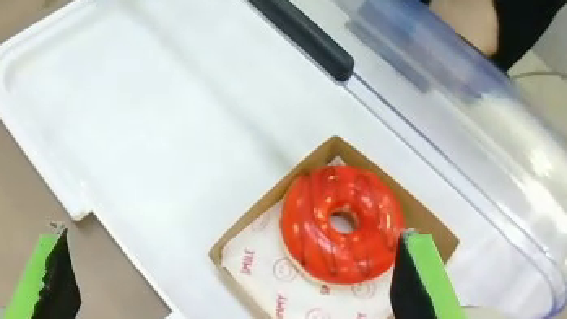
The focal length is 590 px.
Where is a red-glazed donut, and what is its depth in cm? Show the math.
Location: (338, 257)
Edges: (342, 166), (342, 284)
Apparent size = 284 − 166 = 118 px
True size ≈ 8.7 cm
Depth = focal length × true size ÷ apparent size = 590 × 8.7 ÷ 118 = 43.5 cm
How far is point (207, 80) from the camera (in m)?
0.514
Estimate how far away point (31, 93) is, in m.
0.495
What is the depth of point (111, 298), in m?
0.412
